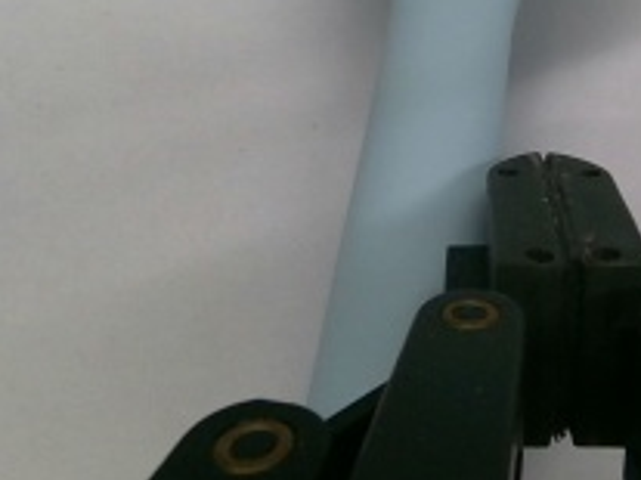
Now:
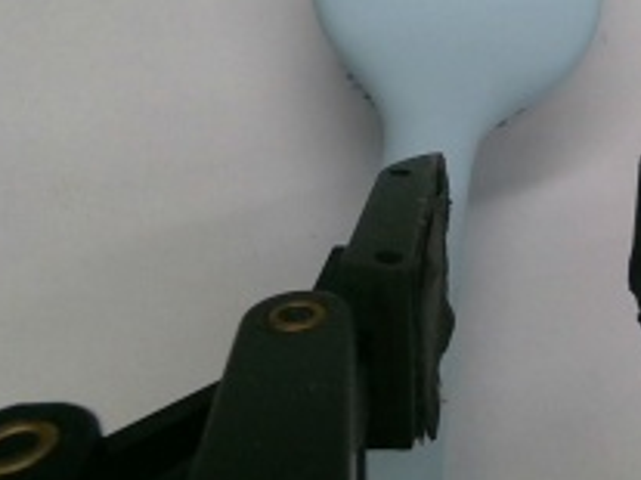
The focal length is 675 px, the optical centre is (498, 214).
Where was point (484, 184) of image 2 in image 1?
[533, 51]
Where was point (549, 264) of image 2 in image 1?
[626, 158]
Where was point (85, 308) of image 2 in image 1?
[37, 223]
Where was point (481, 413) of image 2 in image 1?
hidden
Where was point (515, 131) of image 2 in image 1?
out of view
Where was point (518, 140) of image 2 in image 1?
out of view
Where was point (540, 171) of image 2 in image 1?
[614, 32]
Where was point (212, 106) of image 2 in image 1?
out of view
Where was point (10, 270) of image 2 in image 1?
out of view
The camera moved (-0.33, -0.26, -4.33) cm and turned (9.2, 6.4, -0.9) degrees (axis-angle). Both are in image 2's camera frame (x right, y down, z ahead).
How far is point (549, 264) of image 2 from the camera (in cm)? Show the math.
Same point in image 1: (626, 158)
Lens distortion: small
With the camera's turn undone = (626, 158) rotated by (-9.2, -6.4, 0.9) degrees = (549, 268)
Shift in y = 268 - 264 = 4 px, too small to triangulate
Depth by eye: about 17.7 cm
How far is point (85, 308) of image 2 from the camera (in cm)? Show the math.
Same point in image 1: (37, 223)
Lens distortion: small
With the camera's turn undone = (37, 223) rotated by (-9.2, -6.4, 0.9) degrees = (-93, 330)
Shift in x = -93 - 85 = -178 px
Pixels from centre = -93 - 498 = -591 px
Depth = (focal length * move right - pixels from centre * move ahead) / shift = (675 * (-0.33) - (-591) * (-4.33)) / (-178) = (-222.75 - 2559.03) / (-178) = -2781.78 / (-178) = 15.6 cm
